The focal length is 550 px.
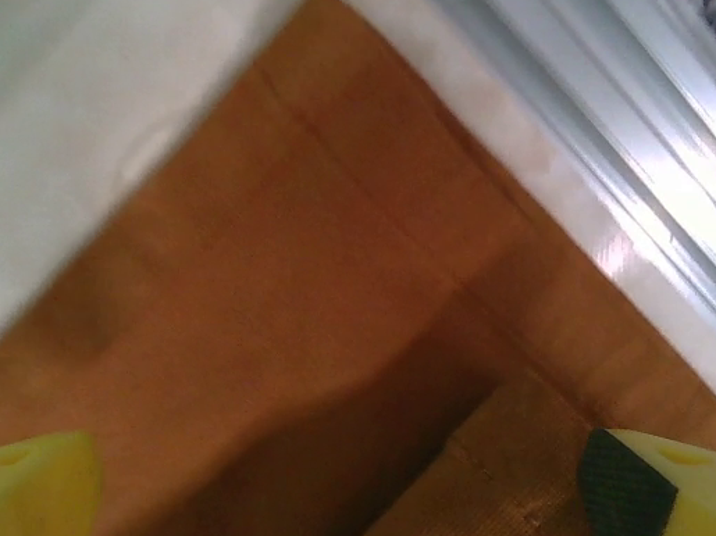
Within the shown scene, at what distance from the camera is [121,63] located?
101 mm

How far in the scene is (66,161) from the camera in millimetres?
104

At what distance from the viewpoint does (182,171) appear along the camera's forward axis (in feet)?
0.35

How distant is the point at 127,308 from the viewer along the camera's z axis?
4.37 inches

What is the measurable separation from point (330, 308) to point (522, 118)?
0.187 ft

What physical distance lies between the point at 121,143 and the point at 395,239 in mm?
58

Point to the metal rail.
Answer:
[676,178]

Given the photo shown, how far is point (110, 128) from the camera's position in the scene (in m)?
0.10

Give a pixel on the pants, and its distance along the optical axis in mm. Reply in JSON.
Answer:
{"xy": [246, 289], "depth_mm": 113}

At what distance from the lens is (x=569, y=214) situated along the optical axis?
0.397 ft

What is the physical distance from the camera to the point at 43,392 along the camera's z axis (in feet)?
0.37

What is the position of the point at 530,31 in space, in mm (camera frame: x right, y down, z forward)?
(37, -50, 115)

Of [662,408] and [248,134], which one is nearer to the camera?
[248,134]

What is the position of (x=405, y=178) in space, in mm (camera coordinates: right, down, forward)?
(10, -19, 113)

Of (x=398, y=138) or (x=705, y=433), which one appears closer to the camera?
(x=398, y=138)

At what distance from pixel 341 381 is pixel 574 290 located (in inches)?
2.19

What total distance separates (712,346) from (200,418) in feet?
0.40

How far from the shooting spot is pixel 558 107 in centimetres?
11.9
